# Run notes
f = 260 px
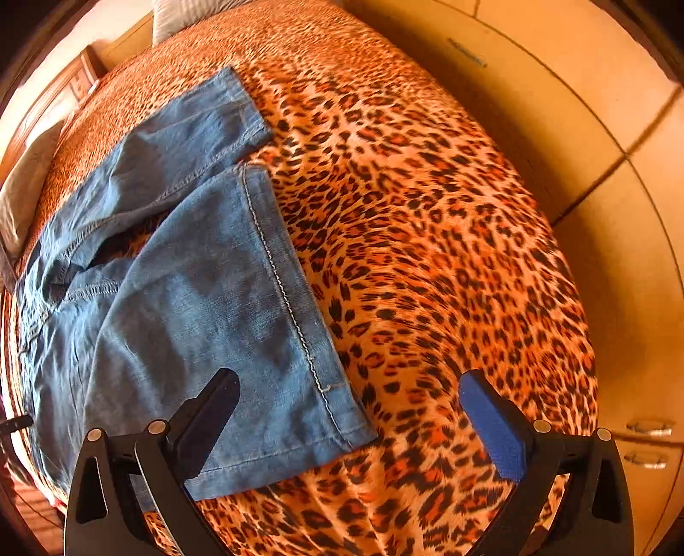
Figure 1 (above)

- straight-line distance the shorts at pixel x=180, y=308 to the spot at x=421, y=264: 151 mm
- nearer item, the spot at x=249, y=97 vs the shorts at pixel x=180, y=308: the shorts at pixel x=180, y=308
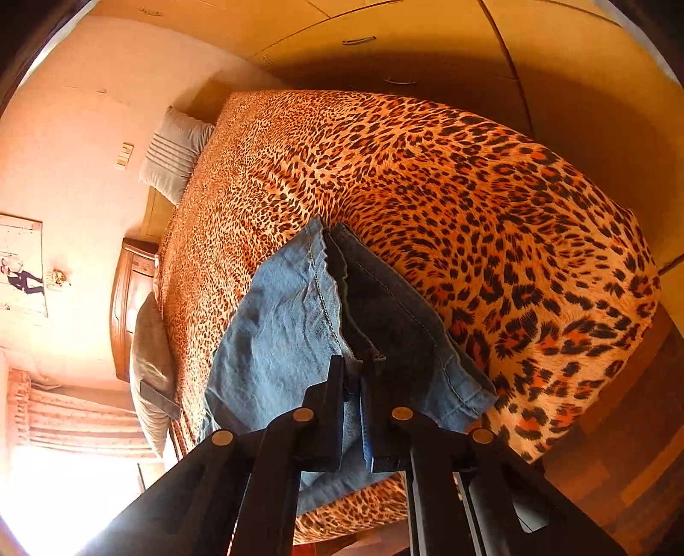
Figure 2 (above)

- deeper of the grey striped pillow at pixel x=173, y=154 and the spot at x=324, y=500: the grey striped pillow at pixel x=173, y=154
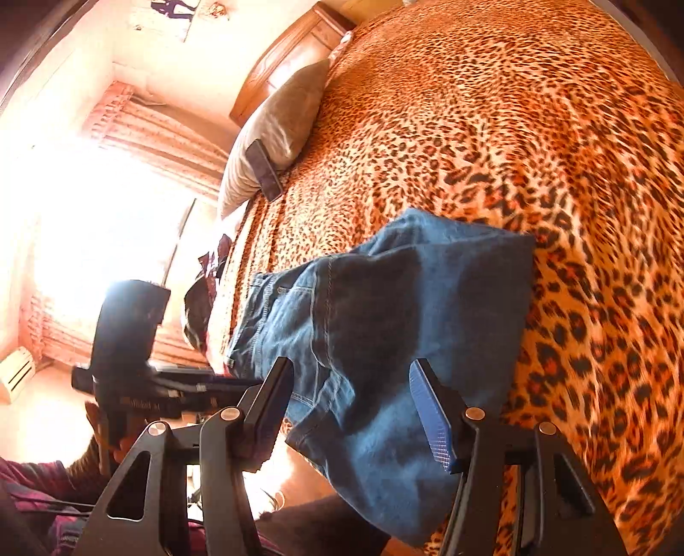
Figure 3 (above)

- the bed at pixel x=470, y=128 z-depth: 223 mm
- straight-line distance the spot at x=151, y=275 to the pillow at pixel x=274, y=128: 2900 mm
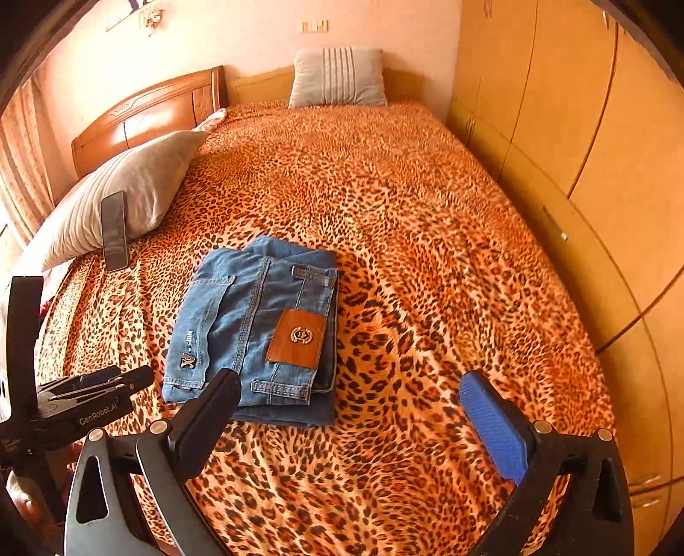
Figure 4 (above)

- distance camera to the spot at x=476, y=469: 218 mm
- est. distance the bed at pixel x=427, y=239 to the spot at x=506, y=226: 213 mm
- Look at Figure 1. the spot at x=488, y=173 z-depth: 185 mm
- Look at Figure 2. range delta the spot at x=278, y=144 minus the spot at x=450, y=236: 229 mm
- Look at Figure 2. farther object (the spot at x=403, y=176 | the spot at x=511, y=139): the spot at x=403, y=176
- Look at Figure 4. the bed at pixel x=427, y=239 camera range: 436 mm
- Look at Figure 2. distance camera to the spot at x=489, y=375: 147 mm
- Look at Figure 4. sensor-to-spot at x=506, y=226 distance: 479 mm
